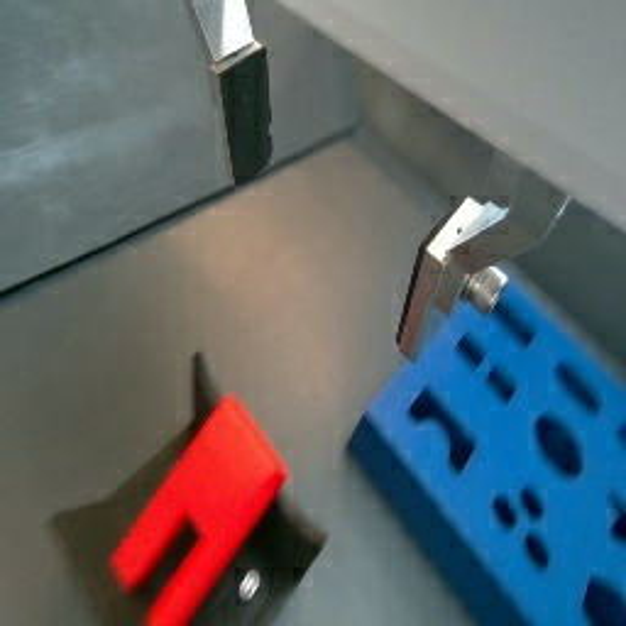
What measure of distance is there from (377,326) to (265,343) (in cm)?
12.2

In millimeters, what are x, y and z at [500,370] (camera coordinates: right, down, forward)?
(176, 39, 343)

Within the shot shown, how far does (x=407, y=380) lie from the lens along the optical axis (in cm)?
31.1

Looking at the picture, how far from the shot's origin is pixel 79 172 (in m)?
0.350

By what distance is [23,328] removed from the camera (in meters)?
0.310

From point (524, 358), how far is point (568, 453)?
0.070 meters

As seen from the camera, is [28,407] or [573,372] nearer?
[28,407]

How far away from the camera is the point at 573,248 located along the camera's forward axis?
457mm

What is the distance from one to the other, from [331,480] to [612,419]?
10.31 inches

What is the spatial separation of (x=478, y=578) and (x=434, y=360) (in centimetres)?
12.6

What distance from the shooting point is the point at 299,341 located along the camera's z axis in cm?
37.0

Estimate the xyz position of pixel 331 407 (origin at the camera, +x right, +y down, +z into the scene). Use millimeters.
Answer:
(23, 63, 342)

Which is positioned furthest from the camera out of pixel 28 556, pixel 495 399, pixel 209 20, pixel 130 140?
pixel 130 140

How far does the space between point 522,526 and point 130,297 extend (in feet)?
1.144

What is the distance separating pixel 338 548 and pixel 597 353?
387 mm

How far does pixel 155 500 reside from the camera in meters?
0.229

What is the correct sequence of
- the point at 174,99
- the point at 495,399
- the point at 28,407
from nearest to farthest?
the point at 28,407
the point at 495,399
the point at 174,99

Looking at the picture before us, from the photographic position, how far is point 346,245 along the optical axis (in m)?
0.453

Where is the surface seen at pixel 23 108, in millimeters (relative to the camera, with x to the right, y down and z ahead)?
(-242, -131, 324)

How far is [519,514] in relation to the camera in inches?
10.79

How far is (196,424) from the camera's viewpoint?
288mm

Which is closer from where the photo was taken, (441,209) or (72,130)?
(72,130)

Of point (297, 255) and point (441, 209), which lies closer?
point (297, 255)
